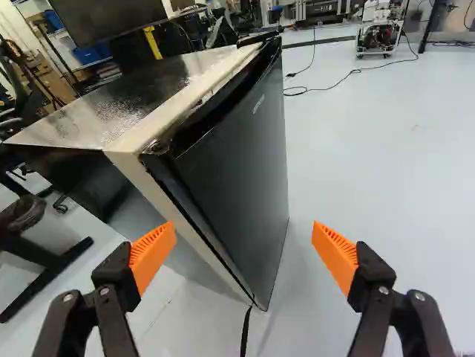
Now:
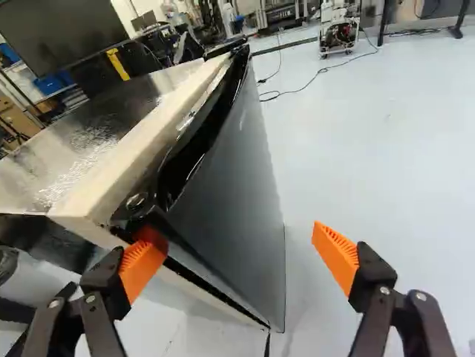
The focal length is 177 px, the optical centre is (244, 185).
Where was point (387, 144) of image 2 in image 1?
[407, 155]
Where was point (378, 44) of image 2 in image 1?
[419, 51]
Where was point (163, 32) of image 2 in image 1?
[200, 14]
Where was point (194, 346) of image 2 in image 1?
[188, 309]
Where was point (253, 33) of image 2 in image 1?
[290, 25]
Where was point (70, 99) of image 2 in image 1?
[105, 71]
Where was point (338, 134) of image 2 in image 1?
[359, 139]
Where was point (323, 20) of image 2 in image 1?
[364, 19]
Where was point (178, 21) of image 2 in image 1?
[216, 4]
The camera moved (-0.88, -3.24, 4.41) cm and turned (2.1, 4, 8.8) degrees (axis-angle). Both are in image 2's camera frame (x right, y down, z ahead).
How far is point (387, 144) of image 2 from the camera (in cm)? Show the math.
In image 1: (407, 155)
Lens distortion: small
With the camera's turn undone = (407, 155) rotated by (-2.1, -4, -8.8) degrees = (379, 141)
Shift in x = 379 − 387 = -8 px, too small to triangulate
Depth by eye ≈ 115.6 cm
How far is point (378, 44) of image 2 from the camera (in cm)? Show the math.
In image 1: (419, 51)
Lens distortion: too large to triangulate
Depth by eye ≈ 240.3 cm
